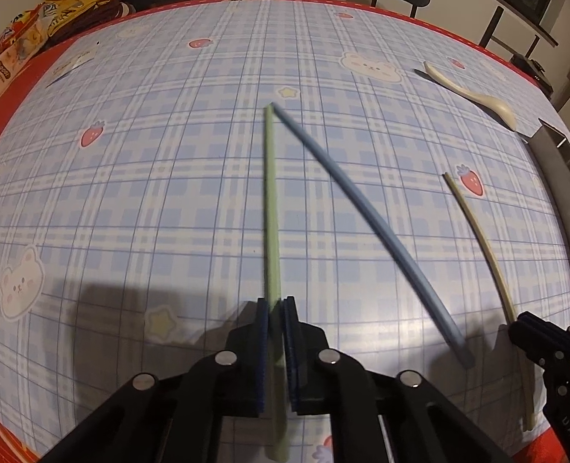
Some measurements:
Tell me how far into the scene the green chopstick @ [272, 209] sits, measured from the camera. Answer in mm. Return JSON. -> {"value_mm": 150}
Estimate the distance between the camera and the spot at pixel [332, 62]. Answer in mm. Return JSON. -> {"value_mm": 220}
Is the camera closer to the spot at pixel [255, 409] than to the blue chopstick @ [375, 220]? Return JSON. -> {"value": true}
What's the depth to the spot at pixel [436, 315] (mm)? Return JSON. -> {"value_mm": 129}
Give the depth of the spot at pixel [385, 365] relative to the camera. Answer in mm. Return JSON. -> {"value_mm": 118}
How far away does the spot at pixel [100, 152] sit from the point where this was shot (mm)? Return JSON. -> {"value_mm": 165}
distance from camera to the spot at pixel [298, 25] (mm)? Return JSON. -> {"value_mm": 258}
What's the depth of the spot at pixel [291, 206] in this frame (mm)? Return JSON. -> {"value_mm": 151}
